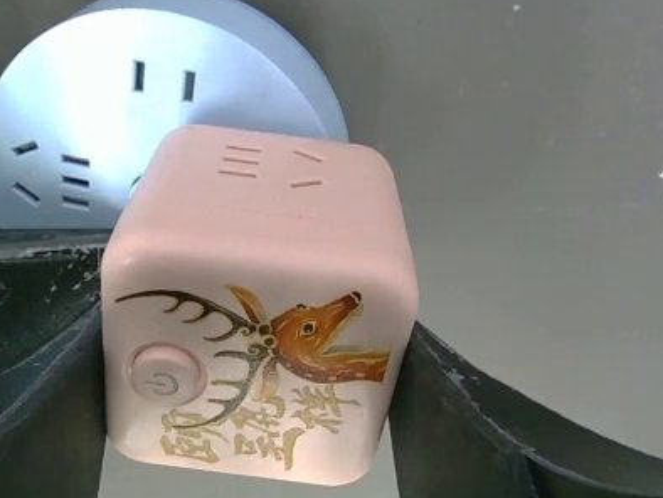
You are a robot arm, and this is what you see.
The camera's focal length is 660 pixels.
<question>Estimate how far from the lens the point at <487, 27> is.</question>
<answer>The depth of the point at <487, 27> is 19.2 cm.</answer>
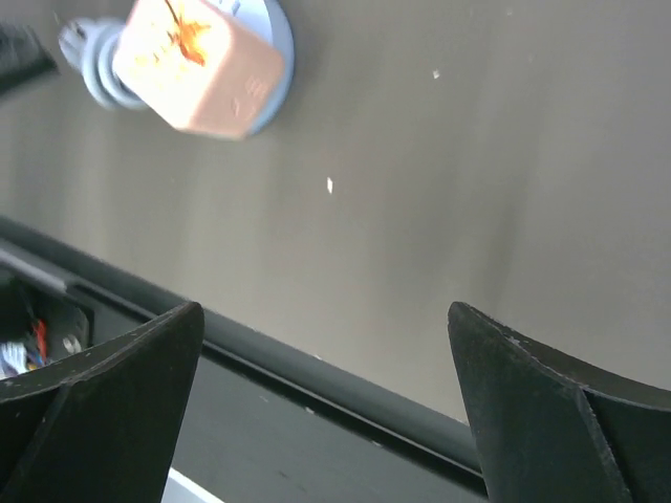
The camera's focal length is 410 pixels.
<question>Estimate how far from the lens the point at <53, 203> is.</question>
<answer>The depth of the point at <53, 203> is 39.2 cm.</answer>
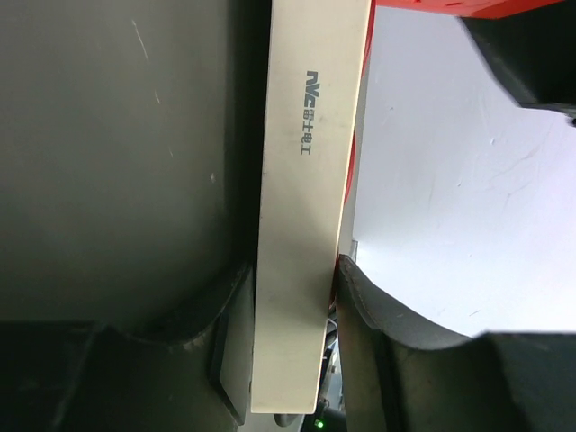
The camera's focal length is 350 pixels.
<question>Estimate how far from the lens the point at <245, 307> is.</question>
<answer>The depth of the point at <245, 307> is 11.1 cm.</answer>
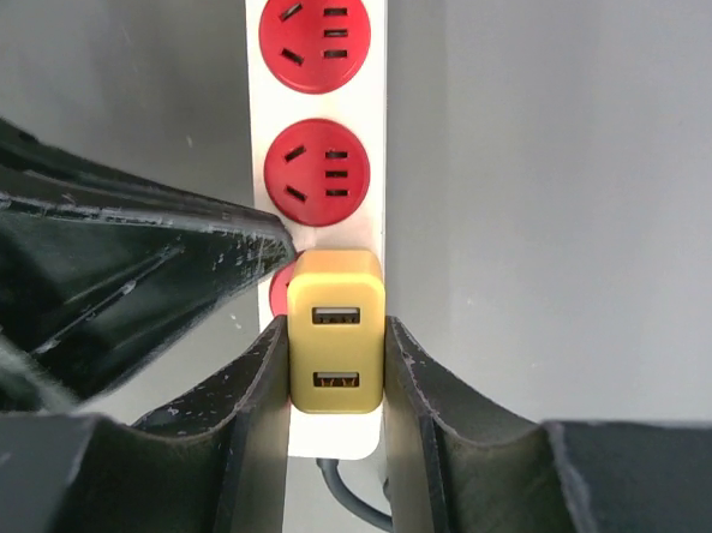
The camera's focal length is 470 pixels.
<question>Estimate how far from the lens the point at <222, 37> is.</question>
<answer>The depth of the point at <222, 37> is 18.9 cm.</answer>
